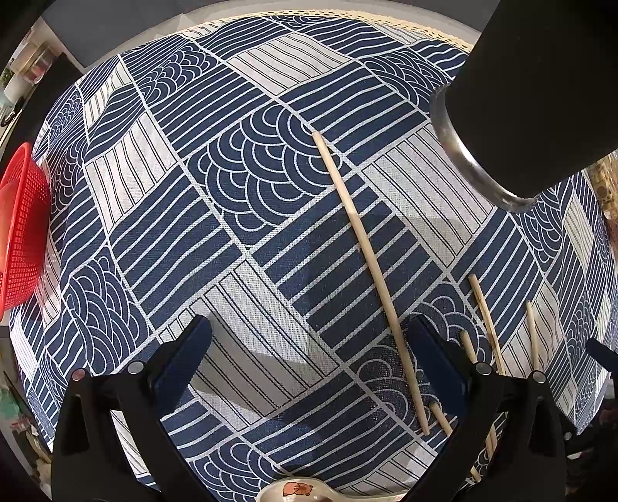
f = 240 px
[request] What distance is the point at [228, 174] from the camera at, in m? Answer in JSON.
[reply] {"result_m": 0.119}
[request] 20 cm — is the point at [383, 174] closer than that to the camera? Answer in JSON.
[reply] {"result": true}
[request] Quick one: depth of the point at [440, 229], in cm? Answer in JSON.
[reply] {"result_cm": 11.4}
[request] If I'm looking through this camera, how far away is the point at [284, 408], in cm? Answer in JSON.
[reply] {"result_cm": 10.3}
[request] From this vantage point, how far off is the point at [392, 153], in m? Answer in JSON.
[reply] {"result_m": 0.120}
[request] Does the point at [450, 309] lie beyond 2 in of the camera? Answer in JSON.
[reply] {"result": true}
